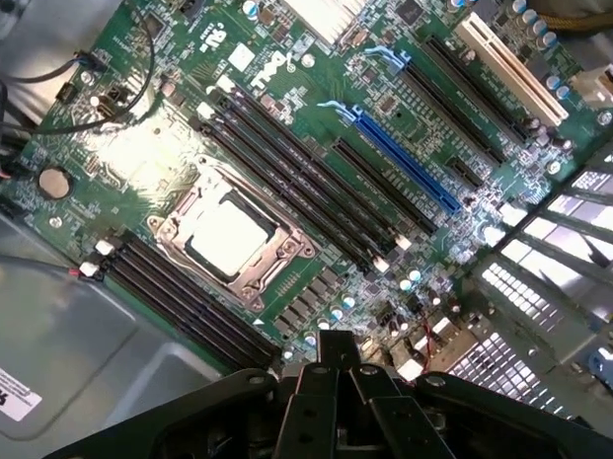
How far does the camera sit from the spot at <573, 404>? Round it. Answer: ~17 cm
What's the distance to the cpu at <227, 235> from the camera position? Round it. Answer: ~26 cm
whats closer to the camera the spot at <511, 374> or the spot at <370, 306> Answer: the spot at <511, 374>
Camera-to-spot at <215, 82> range? Round it. Answer: ~25 cm
Report the depth value at the spot at <212, 330>. Round it. Answer: ~29 cm
Is the spot at <14, 369> less than 34 cm from the camera? (yes/no) Answer: yes
the depth at the spot at <286, 303>? Round it. Answer: ~28 cm
Estimate the distance that separates the spot at <573, 404> and the spot at <14, 369>. Round it. Answer: ~27 cm
